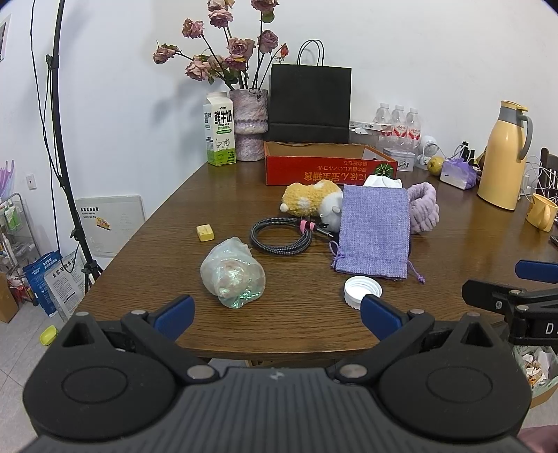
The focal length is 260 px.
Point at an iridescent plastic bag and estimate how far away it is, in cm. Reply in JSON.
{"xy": [229, 271], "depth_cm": 24.1}
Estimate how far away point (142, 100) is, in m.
0.827
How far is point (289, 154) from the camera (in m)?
0.786
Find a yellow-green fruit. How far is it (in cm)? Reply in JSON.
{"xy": [435, 164], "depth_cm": 75.0}
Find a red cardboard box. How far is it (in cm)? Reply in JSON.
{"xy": [289, 162], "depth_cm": 57.5}
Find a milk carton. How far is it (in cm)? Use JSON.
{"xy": [218, 107], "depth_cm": 70.6}
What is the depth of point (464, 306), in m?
0.247
